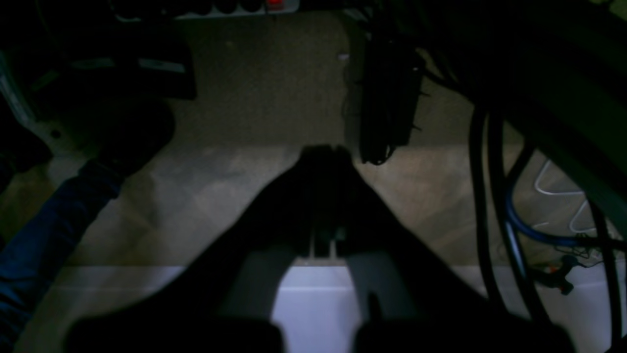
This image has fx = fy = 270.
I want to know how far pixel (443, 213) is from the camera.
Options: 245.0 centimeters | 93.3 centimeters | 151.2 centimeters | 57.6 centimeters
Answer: 93.3 centimeters
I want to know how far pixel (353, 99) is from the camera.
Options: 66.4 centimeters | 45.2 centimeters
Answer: 66.4 centimeters
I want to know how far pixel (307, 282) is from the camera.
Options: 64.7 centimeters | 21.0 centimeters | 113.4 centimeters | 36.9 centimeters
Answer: 113.4 centimeters
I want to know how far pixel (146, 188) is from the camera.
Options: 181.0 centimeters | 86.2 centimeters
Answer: 86.2 centimeters
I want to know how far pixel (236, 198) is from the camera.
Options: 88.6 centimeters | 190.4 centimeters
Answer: 88.6 centimeters
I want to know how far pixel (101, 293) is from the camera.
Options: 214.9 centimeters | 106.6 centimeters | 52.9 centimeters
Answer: 106.6 centimeters
